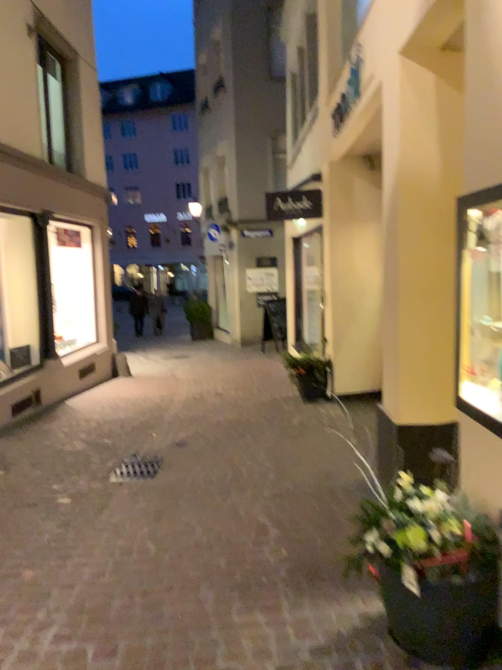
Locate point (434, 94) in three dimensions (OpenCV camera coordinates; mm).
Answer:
(1082, -1370, 3240)

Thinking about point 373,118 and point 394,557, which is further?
point 373,118

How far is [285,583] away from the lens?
2.62 meters

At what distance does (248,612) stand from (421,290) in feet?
6.72

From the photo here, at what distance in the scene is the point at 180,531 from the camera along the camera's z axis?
3.22 m

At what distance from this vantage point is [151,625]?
231 cm

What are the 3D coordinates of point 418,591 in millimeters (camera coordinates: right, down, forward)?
(625, 978, 2047)

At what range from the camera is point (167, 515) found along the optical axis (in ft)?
11.4

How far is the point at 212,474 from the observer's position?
4.12 metres

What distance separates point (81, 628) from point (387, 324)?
8.13ft

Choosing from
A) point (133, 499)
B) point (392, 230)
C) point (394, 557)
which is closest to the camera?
point (394, 557)

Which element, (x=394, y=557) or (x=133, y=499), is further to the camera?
(x=133, y=499)

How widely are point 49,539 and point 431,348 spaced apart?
99.1 inches

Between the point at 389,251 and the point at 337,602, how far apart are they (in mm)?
2082

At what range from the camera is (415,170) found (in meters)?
3.31

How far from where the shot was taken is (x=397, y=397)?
363 centimetres

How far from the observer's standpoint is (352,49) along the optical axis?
4133 mm

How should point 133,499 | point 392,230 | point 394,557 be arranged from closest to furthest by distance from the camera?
1. point 394,557
2. point 392,230
3. point 133,499

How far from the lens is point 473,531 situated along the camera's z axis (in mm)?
2033

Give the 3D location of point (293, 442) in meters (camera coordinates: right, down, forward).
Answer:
(0.36, 0.97, 4.67)

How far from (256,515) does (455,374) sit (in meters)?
1.51

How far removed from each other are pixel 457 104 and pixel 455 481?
213 centimetres
